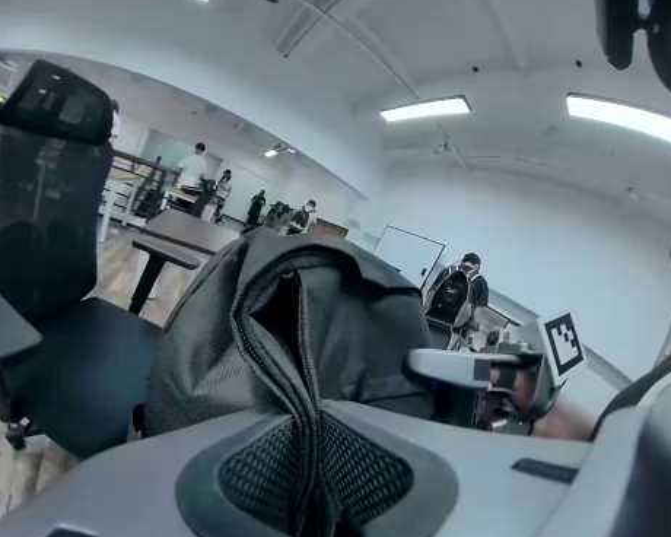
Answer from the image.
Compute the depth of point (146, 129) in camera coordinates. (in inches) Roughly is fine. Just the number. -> 135
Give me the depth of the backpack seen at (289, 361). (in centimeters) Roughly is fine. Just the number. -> 9
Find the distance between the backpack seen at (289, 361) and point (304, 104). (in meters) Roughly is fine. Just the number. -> 4.17
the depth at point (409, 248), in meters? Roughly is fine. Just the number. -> 3.46
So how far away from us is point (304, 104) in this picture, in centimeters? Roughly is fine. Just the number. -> 320
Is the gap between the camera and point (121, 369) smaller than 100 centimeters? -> yes
